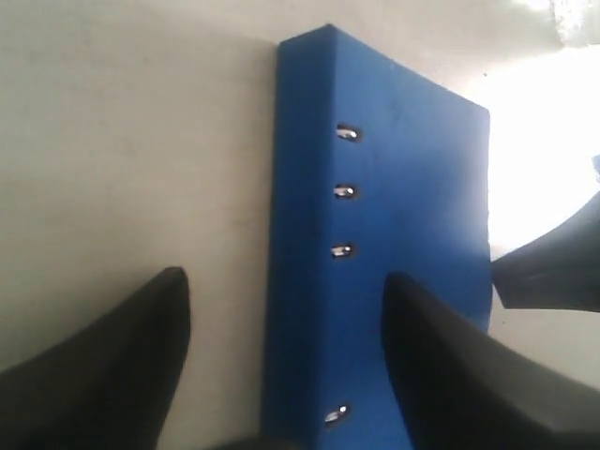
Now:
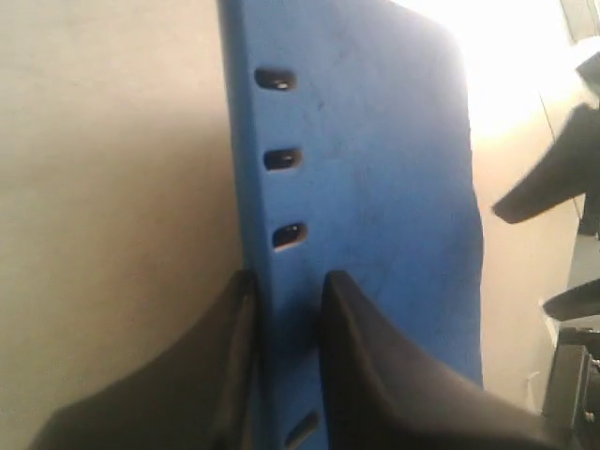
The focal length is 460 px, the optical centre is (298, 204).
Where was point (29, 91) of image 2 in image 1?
[353, 16]
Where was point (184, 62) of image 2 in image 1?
[440, 45]
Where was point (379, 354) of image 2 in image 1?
on the gripper
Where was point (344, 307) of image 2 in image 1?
on the gripper
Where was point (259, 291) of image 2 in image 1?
on the gripper
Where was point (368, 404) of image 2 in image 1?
on the gripper
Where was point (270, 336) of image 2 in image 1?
on the gripper
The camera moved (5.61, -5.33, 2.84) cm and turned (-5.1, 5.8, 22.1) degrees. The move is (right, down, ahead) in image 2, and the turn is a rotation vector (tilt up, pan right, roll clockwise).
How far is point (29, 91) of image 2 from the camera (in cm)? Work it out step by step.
Match in image 1: (353, 16)
Lens distortion: small
Corrected for the turn = (353, 16) rotated by (5.1, -5.8, -22.1) degrees = (223, -31)
Parallax in x = 223 - 29 = 194 px
Pixels from centre = 223 - 298 = -75 px
Depth = (focal length · move right - pixels from centre · move ahead) / parallax = (460 · 5.61 - (-75) · 2.84) / 194 = (2580.6 - (-213)) / 194 = 2793.6 / 194 = 14.4 cm
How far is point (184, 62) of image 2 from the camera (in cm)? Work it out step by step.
Match in image 1: (440, 45)
Lens distortion: small
Corrected for the turn = (440, 45) rotated by (5.1, -5.8, -22.1) degrees = (317, -32)
Parallax in x = 317 - 184 = 133 px
Pixels from centre = 317 - 298 = 19 px
Depth = (focal length · move right - pixels from centre · move ahead) / parallax = (460 · 5.61 - 19 · 2.84) / 133 = (2580.6 - 53.96) / 133 = 2526.64 / 133 = 19.0 cm
